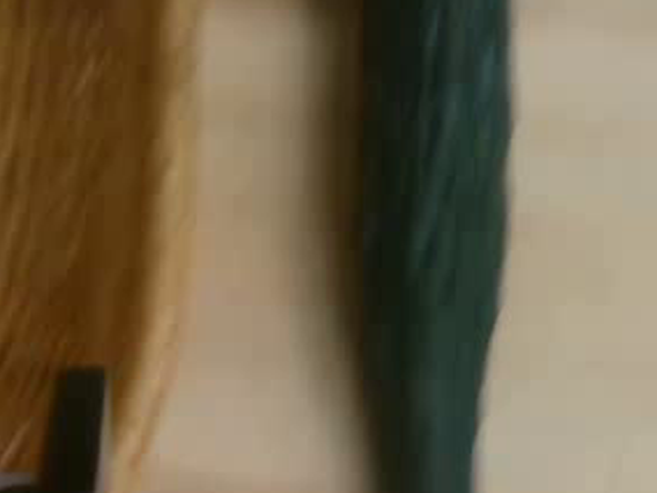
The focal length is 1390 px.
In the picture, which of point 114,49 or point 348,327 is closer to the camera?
point 114,49

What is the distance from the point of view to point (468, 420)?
12.92 inches

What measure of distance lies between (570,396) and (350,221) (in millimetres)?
66

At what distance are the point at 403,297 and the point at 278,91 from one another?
5.9cm

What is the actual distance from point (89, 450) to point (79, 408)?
1.1 centimetres

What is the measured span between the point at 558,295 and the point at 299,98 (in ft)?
0.252

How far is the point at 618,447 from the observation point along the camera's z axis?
342 millimetres

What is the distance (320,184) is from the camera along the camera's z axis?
0.336m

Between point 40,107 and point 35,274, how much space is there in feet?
0.129

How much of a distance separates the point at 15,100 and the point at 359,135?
0.082 metres

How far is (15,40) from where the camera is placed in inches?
12.78

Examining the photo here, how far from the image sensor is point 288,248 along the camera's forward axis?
336mm

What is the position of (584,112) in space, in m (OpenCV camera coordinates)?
(0.060, -0.032, 0.341)

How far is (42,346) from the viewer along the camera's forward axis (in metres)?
0.324

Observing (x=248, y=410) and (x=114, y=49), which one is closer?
(x=114, y=49)

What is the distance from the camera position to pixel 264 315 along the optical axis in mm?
335

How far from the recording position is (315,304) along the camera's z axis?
336 millimetres

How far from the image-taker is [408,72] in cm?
31.4

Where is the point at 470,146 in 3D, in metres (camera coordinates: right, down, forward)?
(0.031, -0.022, 0.315)

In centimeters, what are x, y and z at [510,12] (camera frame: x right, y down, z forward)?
(4.1, -5.3, 31.9)
